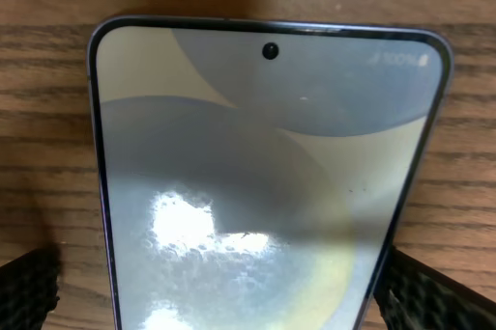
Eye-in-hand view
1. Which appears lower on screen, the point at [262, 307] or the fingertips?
the point at [262, 307]
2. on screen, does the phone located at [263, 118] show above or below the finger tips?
above
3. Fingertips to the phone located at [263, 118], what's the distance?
52mm
